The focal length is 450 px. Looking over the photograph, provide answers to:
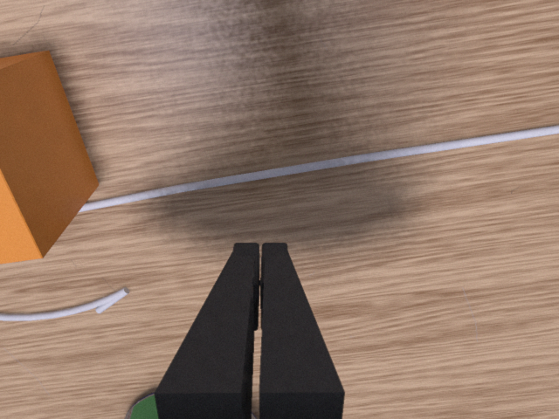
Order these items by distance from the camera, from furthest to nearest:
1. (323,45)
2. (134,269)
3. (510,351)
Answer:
(510,351) → (134,269) → (323,45)

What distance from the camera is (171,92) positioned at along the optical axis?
162 millimetres

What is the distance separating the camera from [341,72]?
16.0cm

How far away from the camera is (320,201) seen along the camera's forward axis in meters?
0.184

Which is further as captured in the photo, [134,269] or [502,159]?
[134,269]

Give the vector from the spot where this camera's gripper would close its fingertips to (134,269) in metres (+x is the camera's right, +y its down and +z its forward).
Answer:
(-0.057, 0.006, 0.037)

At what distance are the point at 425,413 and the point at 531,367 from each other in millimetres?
60

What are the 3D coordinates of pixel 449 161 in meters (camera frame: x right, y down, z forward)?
(0.066, -0.019, 0.177)

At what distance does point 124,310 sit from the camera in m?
0.209

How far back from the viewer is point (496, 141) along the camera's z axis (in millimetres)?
171

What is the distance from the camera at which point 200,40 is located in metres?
0.154

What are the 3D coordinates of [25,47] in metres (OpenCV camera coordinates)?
(-0.086, -0.055, 0.154)

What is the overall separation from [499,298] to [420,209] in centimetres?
6.4

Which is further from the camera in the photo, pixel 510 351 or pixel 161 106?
pixel 510 351

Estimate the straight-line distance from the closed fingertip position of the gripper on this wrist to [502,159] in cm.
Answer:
10.3

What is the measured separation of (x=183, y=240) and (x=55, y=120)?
0.224 ft

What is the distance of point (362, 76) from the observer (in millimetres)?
161

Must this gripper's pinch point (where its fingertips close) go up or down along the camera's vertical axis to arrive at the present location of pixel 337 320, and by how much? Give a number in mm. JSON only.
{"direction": "down", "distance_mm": 33}

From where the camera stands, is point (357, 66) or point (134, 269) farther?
point (134, 269)

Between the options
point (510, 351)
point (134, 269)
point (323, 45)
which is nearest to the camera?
point (323, 45)

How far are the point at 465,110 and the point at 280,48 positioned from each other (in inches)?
2.83

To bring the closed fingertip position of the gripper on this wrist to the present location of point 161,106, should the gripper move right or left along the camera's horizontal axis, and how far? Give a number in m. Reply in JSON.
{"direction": "left", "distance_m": 0.036}

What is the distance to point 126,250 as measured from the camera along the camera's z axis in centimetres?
19.4

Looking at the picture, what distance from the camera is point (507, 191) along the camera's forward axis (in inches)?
7.25

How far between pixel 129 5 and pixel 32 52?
1.50 inches

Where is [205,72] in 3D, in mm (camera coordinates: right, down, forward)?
(-26, -48, 159)

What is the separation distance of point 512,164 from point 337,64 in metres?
0.081
